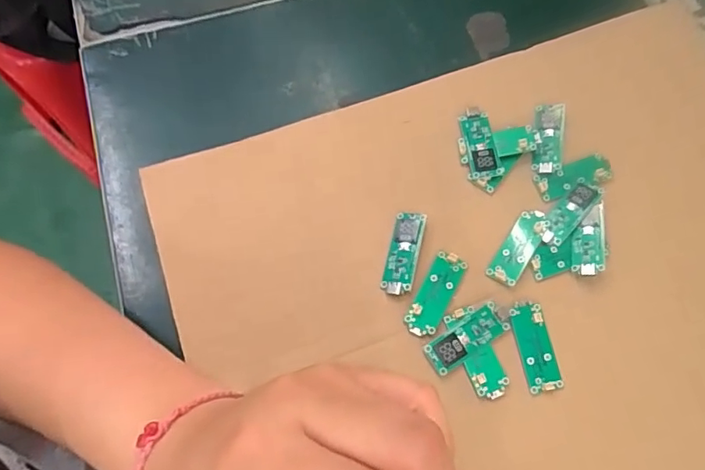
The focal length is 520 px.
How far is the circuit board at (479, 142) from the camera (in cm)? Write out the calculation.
Edges: (467, 110), (485, 180)
Real size ≈ 4.6 cm
Apparent size = √((485 - 467)² + (180 - 110)²) = 72 px
Distance = focal length · real size / apparent size = 520 · 4.6 / 72 = 33.2 cm
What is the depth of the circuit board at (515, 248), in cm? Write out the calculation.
Edges: (541, 211), (498, 282)
Real size ≈ 5.0 cm
Apparent size = √((541 - 498)² + (282 - 211)²) = 83 px
Distance = focal length · real size / apparent size = 520 · 5.0 / 83 = 31.3 cm
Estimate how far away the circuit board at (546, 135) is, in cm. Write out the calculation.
Edges: (548, 104), (548, 175)
Real size ≈ 4.6 cm
Apparent size = 175 - 104 = 71 px
Distance = focal length · real size / apparent size = 520 · 4.6 / 71 = 33.7 cm
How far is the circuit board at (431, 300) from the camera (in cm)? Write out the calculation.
Edges: (455, 255), (414, 335)
Real size ≈ 5.2 cm
Apparent size = √((455 - 414)² + (335 - 255)²) = 90 px
Distance = focal length · real size / apparent size = 520 · 5.2 / 90 = 30.0 cm
